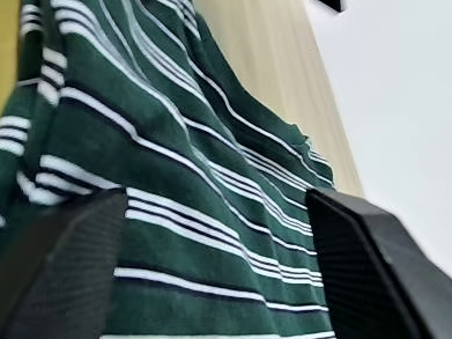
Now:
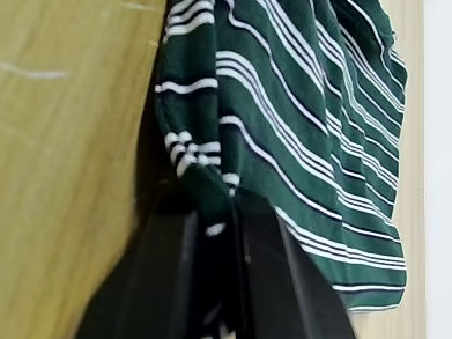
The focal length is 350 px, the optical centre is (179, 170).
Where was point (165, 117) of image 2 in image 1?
moved
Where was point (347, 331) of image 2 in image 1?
on the gripper
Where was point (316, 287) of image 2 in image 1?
on the gripper
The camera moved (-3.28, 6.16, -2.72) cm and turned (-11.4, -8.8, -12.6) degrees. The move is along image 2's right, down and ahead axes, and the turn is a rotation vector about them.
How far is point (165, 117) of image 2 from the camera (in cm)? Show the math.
Match in image 1: it moved, so can't triangulate
Depth ~ 9.1 cm
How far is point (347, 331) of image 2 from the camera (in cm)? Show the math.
Match in image 1: it moves with the camera, so can't triangulate
Depth ~ 6.1 cm
